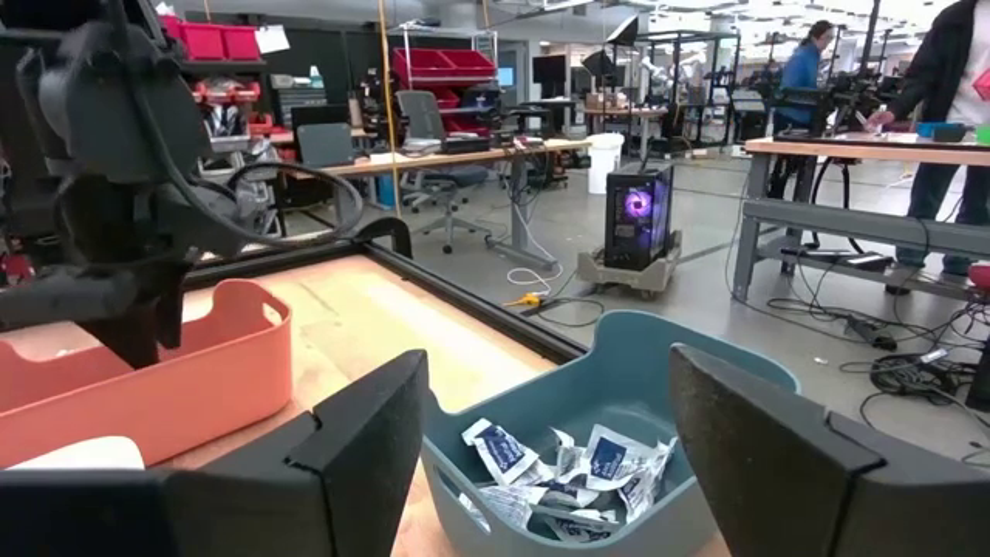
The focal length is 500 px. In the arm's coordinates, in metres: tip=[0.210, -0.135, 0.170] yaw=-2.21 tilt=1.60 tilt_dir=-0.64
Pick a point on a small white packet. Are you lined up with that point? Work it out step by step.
Small white packet: pixel (506, 455)
Where the gripper would land, going straight down: below the picture
Error right in the picture ≈ -0.009 m
Error up in the picture ≈ 0.155 m
Picture right, in the arm's axes = (cos(yaw), sin(yaw)) = (cos(-2.21), sin(-2.21)) = (-0.597, -0.803)
Picture up, in the arm's axes = (-sin(yaw), cos(yaw)) = (0.803, -0.597)
Move = error right * picture right + error up * picture up = -0.009 * (-0.597, -0.803) + 0.155 * (0.803, -0.597) = (0.130, -0.085) m
Target = tip + move = (0.210, -0.135) + (0.130, -0.085) = (0.340, -0.220) m
Distance to move = sqrt(0.130^2 + (-0.085)^2) = 0.155 m
Lined up (within 0.02 m)? 0.155 >= 0.02, so no
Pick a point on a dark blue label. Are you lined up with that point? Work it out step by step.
Dark blue label: pixel (610, 451)
Where the gripper would land, going straight down: below the picture
Error right in the picture ≈ 0.053 m
Error up in the picture ≈ 0.154 m
Picture right, in the arm's axes = (cos(yaw), sin(yaw)) = (cos(-2.21), sin(-2.21)) = (-0.597, -0.803)
Picture up, in the arm's axes = (-sin(yaw), cos(yaw)) = (0.803, -0.597)
Move = error right * picture right + error up * picture up = 0.053 * (-0.597, -0.803) + 0.154 * (0.803, -0.597) = (0.092, -0.134) m
Target = tip + move = (0.210, -0.135) + (0.092, -0.134) = (0.302, -0.269) m
Distance to move = sqrt(0.092^2 + (-0.134)^2) = 0.163 m
Lined up (within 0.02 m)? 0.163 >= 0.02, so no
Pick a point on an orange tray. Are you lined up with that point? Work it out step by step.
Orange tray: pixel (78, 396)
Where the gripper would land, going straight down: below the picture
Error right in the picture ≈ -0.260 m
Error up in the picture ≈ 0.156 m
Picture right, in the arm's axes = (cos(yaw), sin(yaw)) = (cos(-2.21), sin(-2.21)) = (-0.597, -0.803)
Picture up, in the arm's axes = (-sin(yaw), cos(yaw)) = (0.803, -0.597)
Move = error right * picture right + error up * picture up = -0.260 * (-0.597, -0.803) + 0.156 * (0.803, -0.597) = (0.280, 0.116) m
Target = tip + move = (0.210, -0.135) + (0.280, 0.116) = (0.490, -0.019) m
Distance to move = sqrt(0.280^2 + 0.116^2) = 0.303 m
Lined up (within 0.02 m)? 0.303 >= 0.02, so no
